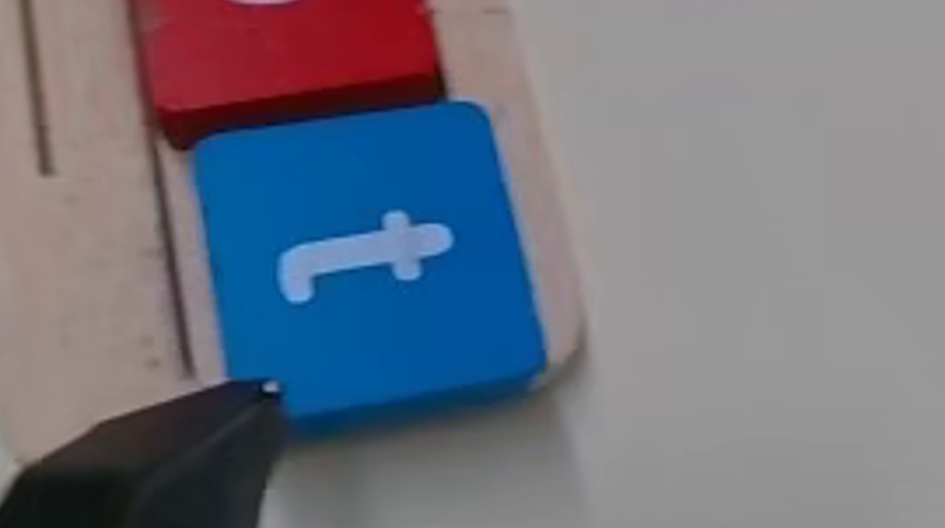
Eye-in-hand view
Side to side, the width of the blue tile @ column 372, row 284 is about 0.03 m.
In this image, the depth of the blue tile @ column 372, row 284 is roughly 0.15 m.
